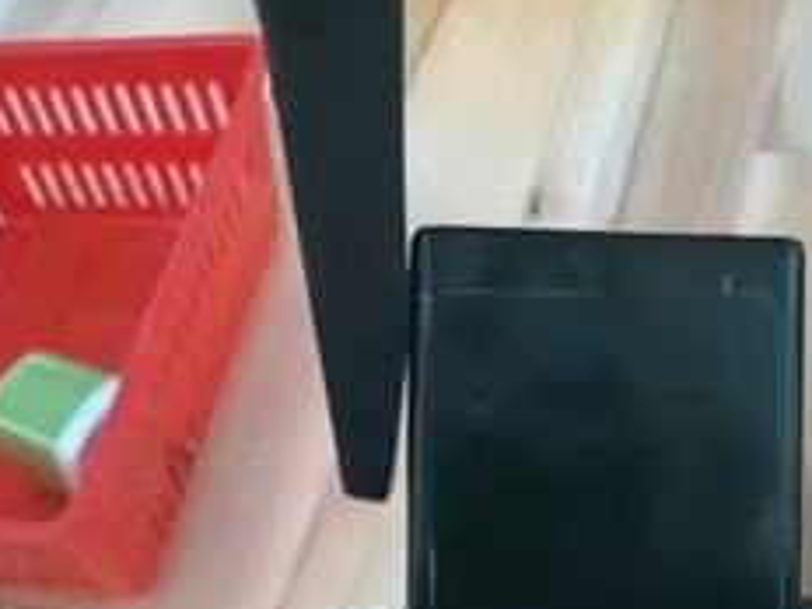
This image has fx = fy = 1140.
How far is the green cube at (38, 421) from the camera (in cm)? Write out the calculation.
Real span ≈ 2.8 cm
Edges: (21, 462), (66, 360)
Span in the image = √((66 - 21)² + (462 - 360)²) = 111 px
Depth = focal length × real span / span in the image = 1140 × 2.8 / 111 = 28.8 cm
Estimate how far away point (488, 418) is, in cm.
9.6
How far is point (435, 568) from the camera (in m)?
0.095
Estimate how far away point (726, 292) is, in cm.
10.0
